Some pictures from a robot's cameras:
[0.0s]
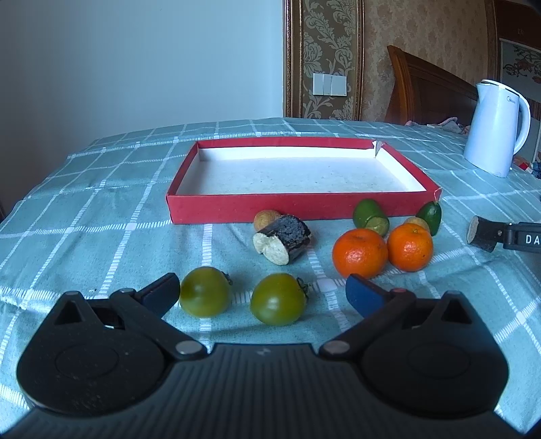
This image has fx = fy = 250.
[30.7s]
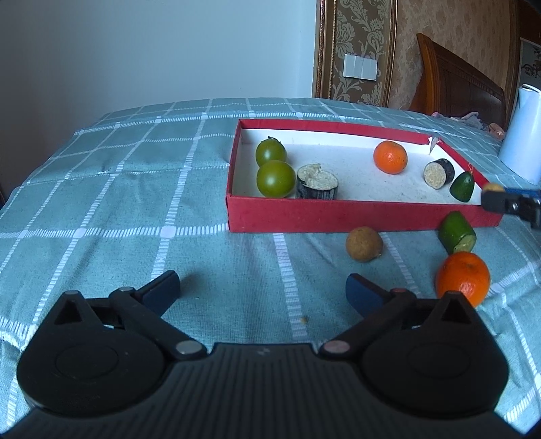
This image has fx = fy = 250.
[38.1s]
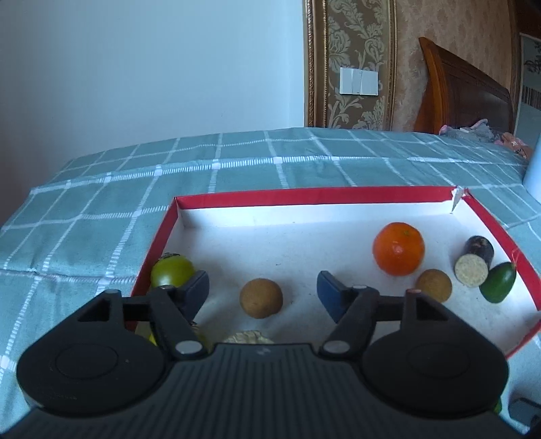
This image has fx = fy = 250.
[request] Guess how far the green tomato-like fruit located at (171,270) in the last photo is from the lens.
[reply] 15.3cm
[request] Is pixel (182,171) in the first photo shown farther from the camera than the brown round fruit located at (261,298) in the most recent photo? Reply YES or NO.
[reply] YES
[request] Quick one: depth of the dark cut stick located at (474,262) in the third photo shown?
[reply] 14.6cm
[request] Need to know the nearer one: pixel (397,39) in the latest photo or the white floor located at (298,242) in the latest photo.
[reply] The white floor located at (298,242) in the latest photo
